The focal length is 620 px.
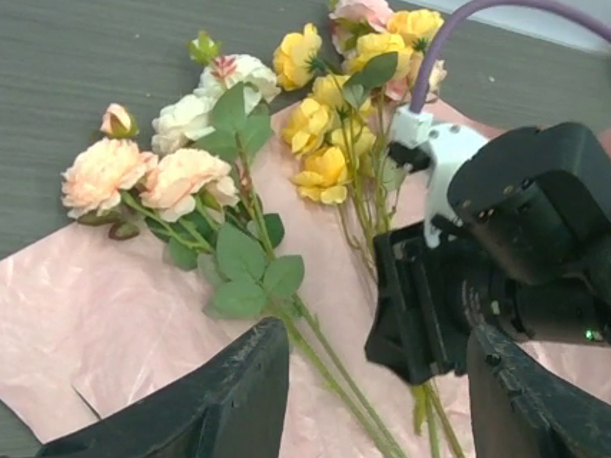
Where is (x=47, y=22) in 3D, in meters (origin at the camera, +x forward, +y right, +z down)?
(0.601, -0.229, -0.185)

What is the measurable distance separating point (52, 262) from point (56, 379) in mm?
89

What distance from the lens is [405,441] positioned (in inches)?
19.67

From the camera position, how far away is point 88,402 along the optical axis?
0.443m

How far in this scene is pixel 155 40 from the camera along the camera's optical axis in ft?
2.077

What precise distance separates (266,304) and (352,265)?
113 mm

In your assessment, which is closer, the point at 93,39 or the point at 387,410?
the point at 387,410

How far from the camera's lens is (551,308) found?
300 millimetres

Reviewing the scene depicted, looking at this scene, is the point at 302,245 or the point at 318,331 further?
the point at 302,245

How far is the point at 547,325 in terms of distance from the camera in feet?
1.008

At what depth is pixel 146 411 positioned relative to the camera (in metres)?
0.093

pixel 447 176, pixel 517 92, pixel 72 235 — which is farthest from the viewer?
pixel 517 92

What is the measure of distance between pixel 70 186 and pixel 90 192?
16 millimetres

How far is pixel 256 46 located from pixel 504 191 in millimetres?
469

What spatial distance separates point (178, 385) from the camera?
0.105m

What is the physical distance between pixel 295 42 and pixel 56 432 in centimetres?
39.4

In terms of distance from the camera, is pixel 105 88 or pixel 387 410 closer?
pixel 387 410

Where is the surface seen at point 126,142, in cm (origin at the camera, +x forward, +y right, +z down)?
(50.1, -13.5, -6.5)

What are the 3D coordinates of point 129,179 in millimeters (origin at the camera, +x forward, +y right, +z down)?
(482, -128, -36)

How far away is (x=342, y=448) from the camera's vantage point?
477 millimetres

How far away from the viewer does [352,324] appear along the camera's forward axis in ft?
1.781

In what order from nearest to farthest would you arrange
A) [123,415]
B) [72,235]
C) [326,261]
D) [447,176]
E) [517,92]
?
[123,415], [447,176], [72,235], [326,261], [517,92]

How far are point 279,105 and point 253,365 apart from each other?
549 millimetres
